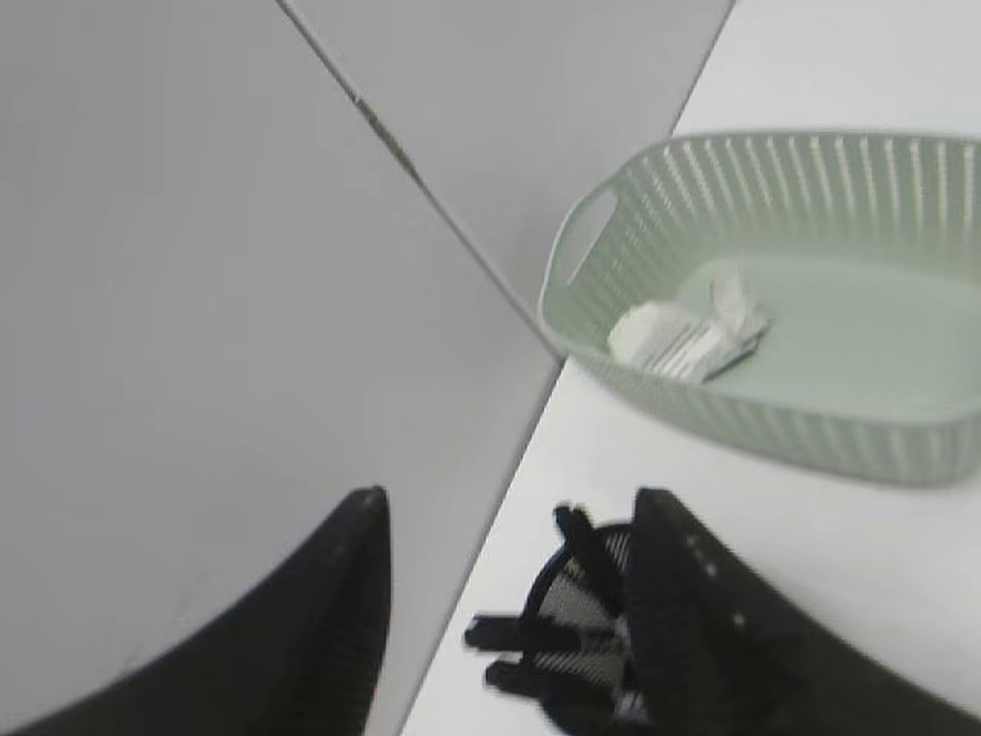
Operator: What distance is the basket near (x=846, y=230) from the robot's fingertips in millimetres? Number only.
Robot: 354
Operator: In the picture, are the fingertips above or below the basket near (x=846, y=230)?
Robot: below
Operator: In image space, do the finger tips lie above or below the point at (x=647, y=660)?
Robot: above
